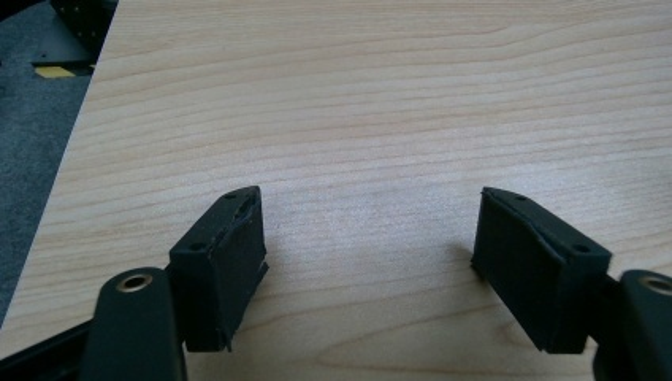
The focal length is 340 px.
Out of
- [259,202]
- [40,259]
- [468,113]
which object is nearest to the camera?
[259,202]

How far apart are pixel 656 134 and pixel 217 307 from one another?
16.5cm

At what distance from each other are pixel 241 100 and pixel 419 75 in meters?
0.075

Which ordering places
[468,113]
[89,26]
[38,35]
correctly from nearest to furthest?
[468,113] → [89,26] → [38,35]

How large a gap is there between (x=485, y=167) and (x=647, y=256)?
2.16 inches

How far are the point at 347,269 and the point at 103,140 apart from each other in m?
0.105

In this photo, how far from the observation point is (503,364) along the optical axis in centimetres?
9.2

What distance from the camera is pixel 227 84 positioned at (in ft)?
0.472

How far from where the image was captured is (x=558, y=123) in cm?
13.3

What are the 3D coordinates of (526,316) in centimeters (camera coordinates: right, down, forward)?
(4.2, 2.8, 7.4)

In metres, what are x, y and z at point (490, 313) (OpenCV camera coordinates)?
(0.045, 0.036, 0.099)

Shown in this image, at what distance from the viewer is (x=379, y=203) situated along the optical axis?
116mm

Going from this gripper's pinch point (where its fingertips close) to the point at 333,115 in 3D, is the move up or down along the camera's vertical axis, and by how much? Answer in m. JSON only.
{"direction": "up", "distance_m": 0.036}

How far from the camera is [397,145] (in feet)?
0.420

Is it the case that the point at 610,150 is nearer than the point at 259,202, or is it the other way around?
the point at 259,202

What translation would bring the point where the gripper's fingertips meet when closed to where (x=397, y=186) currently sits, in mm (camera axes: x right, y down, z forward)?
(11, -8, 7)

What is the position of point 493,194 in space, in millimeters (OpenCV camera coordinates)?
(40, 1, 86)

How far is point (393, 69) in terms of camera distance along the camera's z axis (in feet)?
0.485

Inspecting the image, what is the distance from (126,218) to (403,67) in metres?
0.123

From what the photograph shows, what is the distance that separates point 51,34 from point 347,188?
1284 mm

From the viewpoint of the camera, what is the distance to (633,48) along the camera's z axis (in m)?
0.154

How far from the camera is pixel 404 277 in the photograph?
0.342 ft

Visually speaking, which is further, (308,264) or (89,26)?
(89,26)

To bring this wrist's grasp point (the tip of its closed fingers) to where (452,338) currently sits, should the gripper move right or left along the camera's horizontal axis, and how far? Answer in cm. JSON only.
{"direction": "right", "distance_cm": 2.2}

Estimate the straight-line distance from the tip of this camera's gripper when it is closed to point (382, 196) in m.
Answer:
0.009

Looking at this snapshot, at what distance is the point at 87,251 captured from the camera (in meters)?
0.109

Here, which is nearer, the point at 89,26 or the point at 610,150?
the point at 610,150
